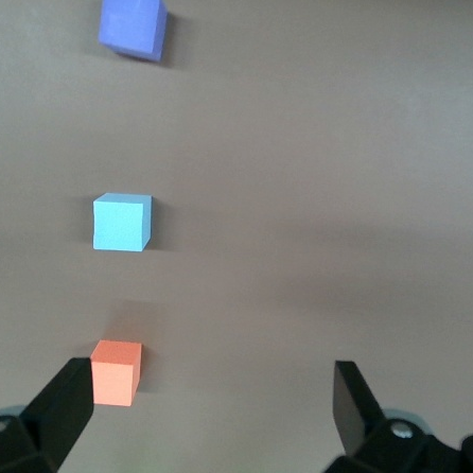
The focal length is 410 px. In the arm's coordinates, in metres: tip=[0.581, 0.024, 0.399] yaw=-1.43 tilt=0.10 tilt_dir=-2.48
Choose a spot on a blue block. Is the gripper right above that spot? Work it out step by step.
Blue block: at (134, 14)
Going straight down, the gripper lands at: (218, 204)
Gap right in the image ≈ -0.085 m
Gap up in the image ≈ 0.222 m
Image right, in the arm's axes = (cos(yaw), sin(yaw)) = (cos(-1.43), sin(-1.43)) = (0.140, -0.990)
Image up, in the arm's axes = (-sin(yaw), cos(yaw)) = (0.990, 0.140)
Move = gap right × image right + gap up × image up = -0.085 × (0.140, -0.990) + 0.222 × (0.990, 0.140) = (0.208, 0.115) m
Target = tip + move = (0.581, 0.024) + (0.208, 0.115) = (0.789, 0.139) m
Distance to move = √(0.208² + 0.115²) = 0.238 m
Lined up (within 0.02 m)? 0.238 ≥ 0.02, so no
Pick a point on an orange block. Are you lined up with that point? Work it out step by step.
Orange block: at (116, 361)
Going straight down, the gripper lands at: (218, 204)
Gap right in the image ≈ -0.142 m
Gap up in the image ≈ -0.201 m
Image right, in the arm's axes = (cos(yaw), sin(yaw)) = (cos(-1.43), sin(-1.43)) = (0.140, -0.990)
Image up, in the arm's axes = (-sin(yaw), cos(yaw)) = (0.990, 0.140)
Move = gap right × image right + gap up × image up = -0.142 × (0.140, -0.990) + (-0.201) × (0.990, 0.140) = (-0.219, 0.112) m
Target = tip + move = (0.581, 0.024) + (-0.219, 0.112) = (0.362, 0.136) m
Distance to move = √((-0.219)² + 0.112²) = 0.246 m
Lined up (within 0.02 m)? 0.246 ≥ 0.02, so no
